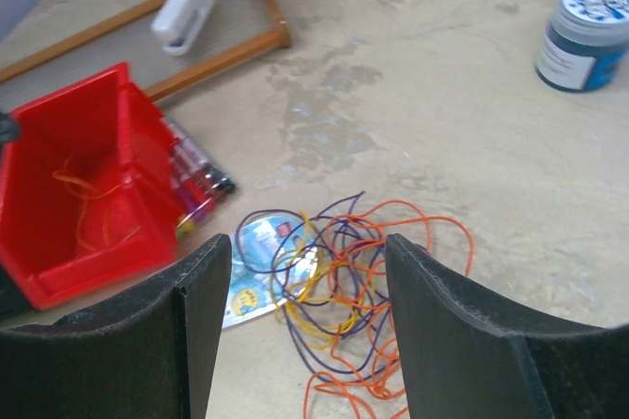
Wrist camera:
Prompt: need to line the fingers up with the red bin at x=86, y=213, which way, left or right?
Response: Left.

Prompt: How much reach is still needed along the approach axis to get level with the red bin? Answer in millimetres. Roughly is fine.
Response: 153 mm.

